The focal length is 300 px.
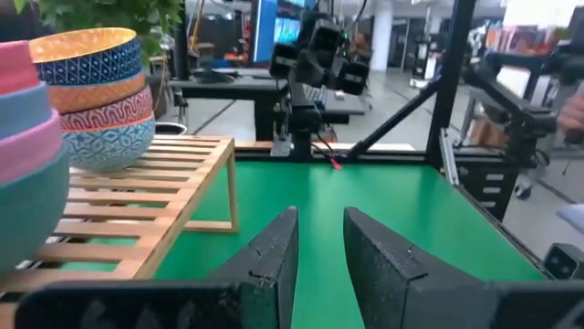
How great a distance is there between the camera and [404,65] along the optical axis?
17.993ft

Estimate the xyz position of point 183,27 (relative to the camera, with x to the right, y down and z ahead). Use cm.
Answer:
(-45.3, -57.1, 120.0)

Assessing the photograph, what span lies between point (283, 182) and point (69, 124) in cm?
47.4

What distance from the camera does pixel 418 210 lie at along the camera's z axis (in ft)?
1.978

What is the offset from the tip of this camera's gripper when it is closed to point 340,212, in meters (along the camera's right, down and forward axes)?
(0.082, 0.070, 0.478)

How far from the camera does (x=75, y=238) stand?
9.11 inches

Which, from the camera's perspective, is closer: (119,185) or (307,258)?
(119,185)

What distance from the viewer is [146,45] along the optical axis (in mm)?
470

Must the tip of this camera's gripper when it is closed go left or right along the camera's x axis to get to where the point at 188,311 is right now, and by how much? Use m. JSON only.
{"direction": "left", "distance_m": 0.023}

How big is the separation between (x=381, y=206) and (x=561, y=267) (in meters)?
0.288

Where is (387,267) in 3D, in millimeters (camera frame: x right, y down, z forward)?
(21, 23, 67)

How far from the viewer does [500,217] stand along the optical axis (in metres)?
0.871

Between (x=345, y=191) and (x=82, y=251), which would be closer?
(x=82, y=251)

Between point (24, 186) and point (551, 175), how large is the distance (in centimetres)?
404.7

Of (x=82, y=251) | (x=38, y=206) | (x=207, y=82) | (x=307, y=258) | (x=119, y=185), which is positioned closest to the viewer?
(x=38, y=206)

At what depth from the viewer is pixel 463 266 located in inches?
17.75

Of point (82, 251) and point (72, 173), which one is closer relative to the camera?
point (82, 251)

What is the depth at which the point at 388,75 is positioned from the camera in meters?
5.686

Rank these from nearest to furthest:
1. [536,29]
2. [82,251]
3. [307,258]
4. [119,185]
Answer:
1. [82,251]
2. [119,185]
3. [307,258]
4. [536,29]

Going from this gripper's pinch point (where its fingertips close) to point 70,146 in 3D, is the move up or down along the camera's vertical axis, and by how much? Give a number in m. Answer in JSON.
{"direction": "up", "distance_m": 0.040}

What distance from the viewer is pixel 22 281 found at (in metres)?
0.182

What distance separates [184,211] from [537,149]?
92.8 cm

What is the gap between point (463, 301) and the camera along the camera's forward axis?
0.042 m

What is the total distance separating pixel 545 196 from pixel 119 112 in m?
3.457

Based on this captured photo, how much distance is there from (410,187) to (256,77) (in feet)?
3.012

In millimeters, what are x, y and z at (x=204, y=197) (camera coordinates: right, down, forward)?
(-191, 64, 630)

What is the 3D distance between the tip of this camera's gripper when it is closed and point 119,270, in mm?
159
